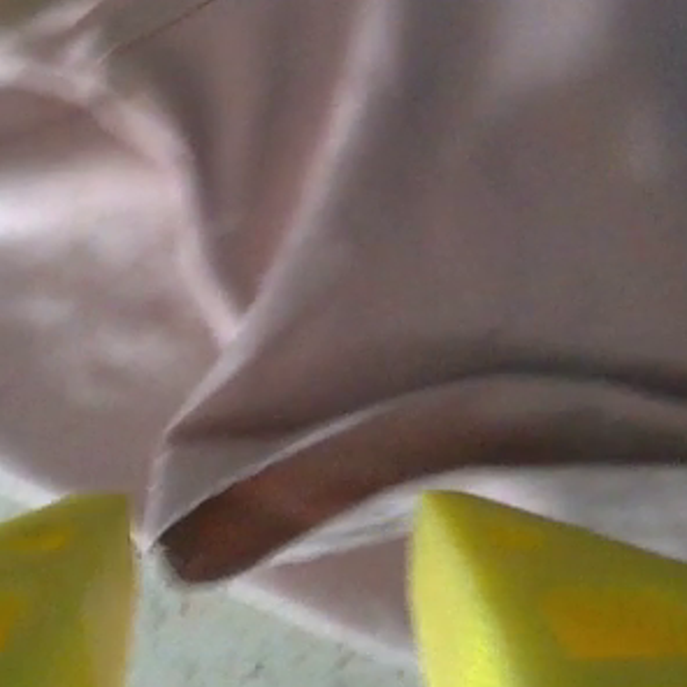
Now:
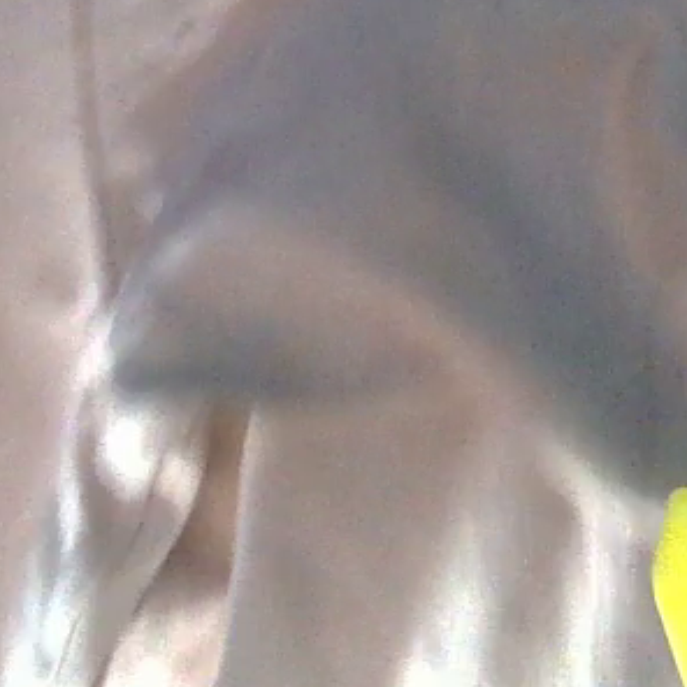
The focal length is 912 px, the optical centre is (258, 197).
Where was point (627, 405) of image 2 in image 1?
out of view
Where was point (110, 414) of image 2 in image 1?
out of view
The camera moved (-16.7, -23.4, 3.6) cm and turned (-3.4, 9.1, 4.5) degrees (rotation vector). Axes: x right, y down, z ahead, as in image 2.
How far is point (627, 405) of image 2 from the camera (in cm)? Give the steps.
Same point in image 1: out of view, so can't triangulate
Depth by eye ≈ 14.8 cm
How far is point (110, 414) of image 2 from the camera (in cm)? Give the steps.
Same point in image 1: out of view, so can't triangulate
Depth by eye ≈ 18.1 cm
